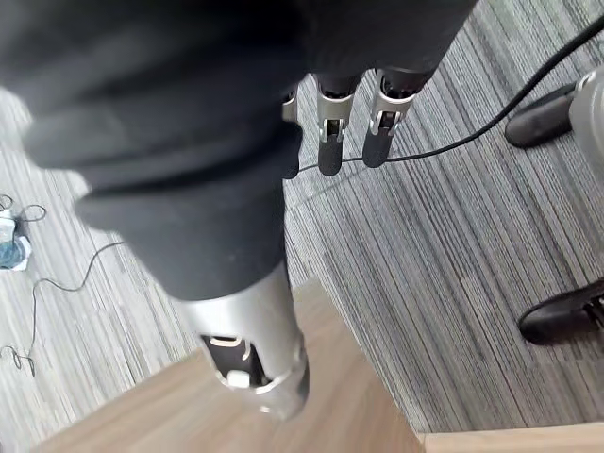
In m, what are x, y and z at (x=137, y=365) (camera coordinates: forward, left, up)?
(1.113, 0.606, -0.500)

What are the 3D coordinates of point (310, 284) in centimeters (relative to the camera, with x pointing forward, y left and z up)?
(60.6, -3.7, -10.0)

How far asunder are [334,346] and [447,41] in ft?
1.782

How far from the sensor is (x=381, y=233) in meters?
0.606

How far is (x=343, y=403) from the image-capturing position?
19.05 inches

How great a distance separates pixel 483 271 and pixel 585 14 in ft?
1.413

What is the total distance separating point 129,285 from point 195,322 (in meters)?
1.167

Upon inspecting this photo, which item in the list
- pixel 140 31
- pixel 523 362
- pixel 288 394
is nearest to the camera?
pixel 140 31

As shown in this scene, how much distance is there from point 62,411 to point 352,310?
1806mm

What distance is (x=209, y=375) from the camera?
1.119 feet

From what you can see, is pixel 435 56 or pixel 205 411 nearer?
pixel 435 56

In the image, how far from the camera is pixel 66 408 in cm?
150.2

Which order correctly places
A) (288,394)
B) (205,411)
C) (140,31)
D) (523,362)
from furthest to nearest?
(523,362) → (205,411) → (288,394) → (140,31)

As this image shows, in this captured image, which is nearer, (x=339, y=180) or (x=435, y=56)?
(x=435, y=56)

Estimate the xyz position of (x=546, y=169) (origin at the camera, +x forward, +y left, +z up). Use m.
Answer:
(0.466, -0.417, 0.111)

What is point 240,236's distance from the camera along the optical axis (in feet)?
0.180

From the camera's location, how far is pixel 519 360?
52.5 centimetres

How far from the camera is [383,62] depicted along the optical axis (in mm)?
77

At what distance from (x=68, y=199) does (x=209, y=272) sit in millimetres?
1456

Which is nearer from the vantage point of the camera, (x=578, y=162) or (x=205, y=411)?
(x=205, y=411)

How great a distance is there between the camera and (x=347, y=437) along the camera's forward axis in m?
0.451

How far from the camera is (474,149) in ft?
1.671

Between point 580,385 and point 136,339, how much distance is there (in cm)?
126.2
